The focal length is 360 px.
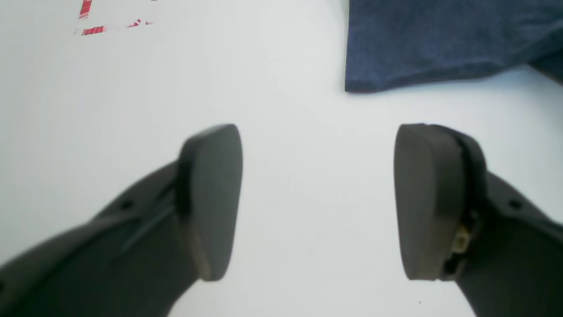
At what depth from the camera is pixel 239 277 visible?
0.713 feet

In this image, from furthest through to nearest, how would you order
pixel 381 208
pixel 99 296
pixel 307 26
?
1. pixel 307 26
2. pixel 381 208
3. pixel 99 296

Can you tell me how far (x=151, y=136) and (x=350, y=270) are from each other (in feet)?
0.588

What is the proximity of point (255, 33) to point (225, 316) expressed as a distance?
0.701 ft

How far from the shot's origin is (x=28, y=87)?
36.2 cm

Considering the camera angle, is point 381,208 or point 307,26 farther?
point 307,26

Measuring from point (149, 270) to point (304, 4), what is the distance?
271 mm

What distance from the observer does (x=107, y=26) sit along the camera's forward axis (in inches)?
14.52

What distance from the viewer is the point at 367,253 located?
7.81 inches

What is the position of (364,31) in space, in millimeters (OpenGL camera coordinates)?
(61, 92, -262)

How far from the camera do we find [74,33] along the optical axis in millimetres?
380

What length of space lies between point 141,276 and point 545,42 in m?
0.239

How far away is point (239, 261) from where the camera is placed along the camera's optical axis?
0.728 ft

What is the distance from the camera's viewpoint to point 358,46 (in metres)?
0.258

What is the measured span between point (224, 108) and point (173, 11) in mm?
132

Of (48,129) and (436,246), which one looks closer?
(436,246)

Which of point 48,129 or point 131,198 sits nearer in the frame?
point 131,198

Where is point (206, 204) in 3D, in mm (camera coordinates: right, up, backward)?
(-18, -12, -94)

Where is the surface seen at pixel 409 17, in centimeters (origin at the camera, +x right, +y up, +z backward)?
(9.2, 10.1, -25.3)

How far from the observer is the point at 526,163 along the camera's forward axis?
7.46 inches

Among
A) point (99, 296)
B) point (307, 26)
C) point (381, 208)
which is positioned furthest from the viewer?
point (307, 26)

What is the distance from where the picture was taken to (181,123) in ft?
0.929

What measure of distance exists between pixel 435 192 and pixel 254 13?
27.3cm
